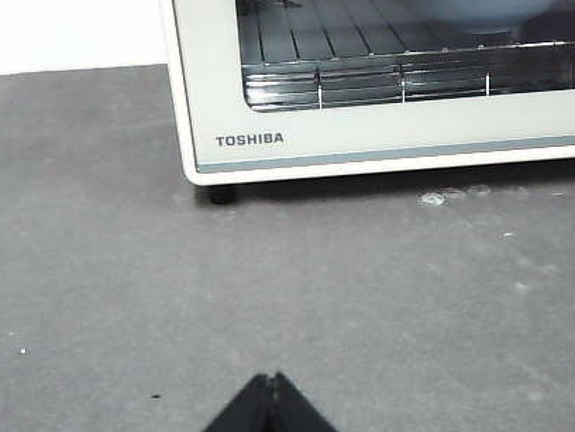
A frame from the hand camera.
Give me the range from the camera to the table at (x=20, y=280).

36.8 cm.

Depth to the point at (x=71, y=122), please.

58.4 cm.

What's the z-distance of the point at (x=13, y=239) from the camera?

40.9 cm.

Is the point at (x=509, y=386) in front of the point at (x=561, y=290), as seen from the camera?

Yes.

